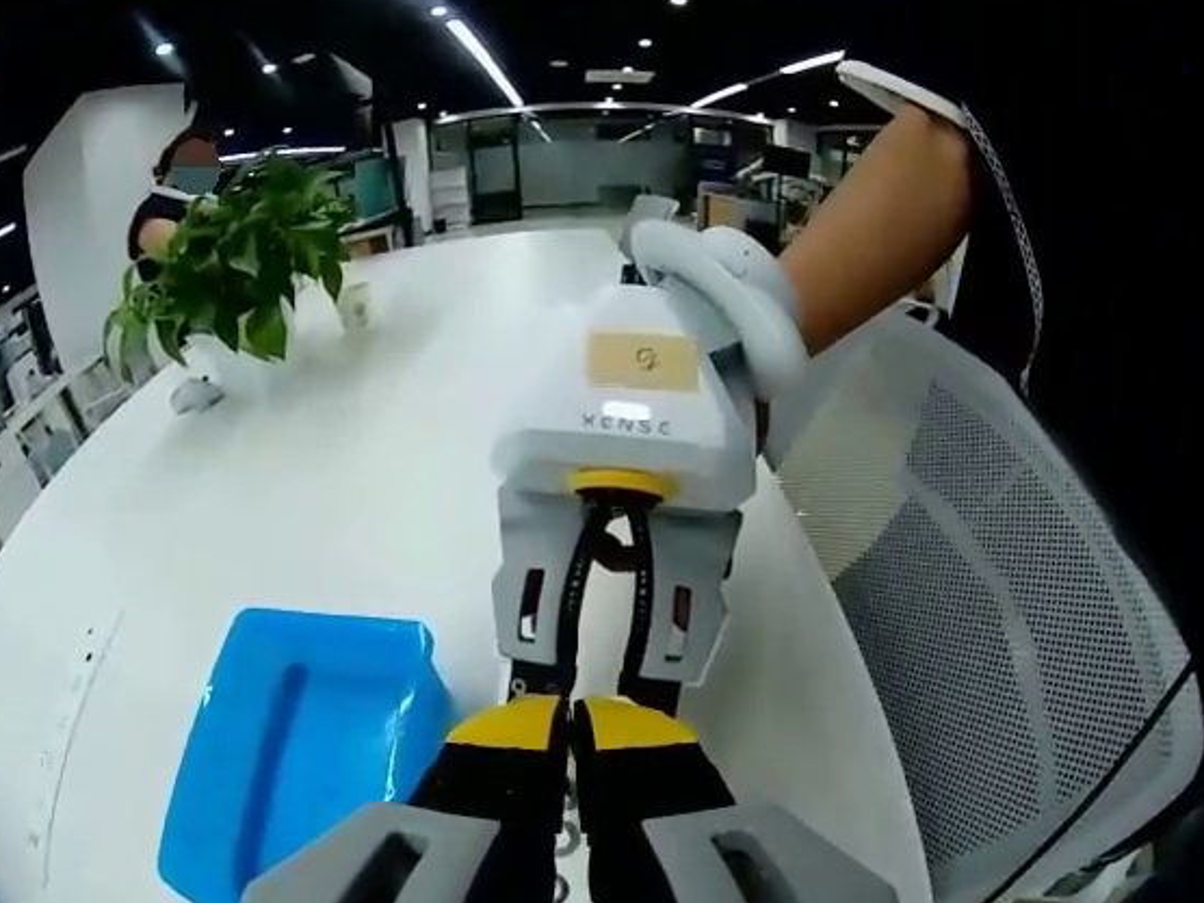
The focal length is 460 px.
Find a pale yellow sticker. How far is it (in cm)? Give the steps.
Location: (629, 360)
Endpoints: (587, 358), (695, 364)
Span in the image = sqrt((695 - 587)**2 + (364 - 358)**2) = 108 px
Real span ~ 2.5 cm
Distance from the camera = focal length * real span / span in the image = 460 * 2.5 / 108 = 10.6 cm
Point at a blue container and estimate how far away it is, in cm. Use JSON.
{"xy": [325, 715], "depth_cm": 20.6}
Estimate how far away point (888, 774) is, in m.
0.16
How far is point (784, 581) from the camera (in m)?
0.27
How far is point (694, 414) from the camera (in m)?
0.10
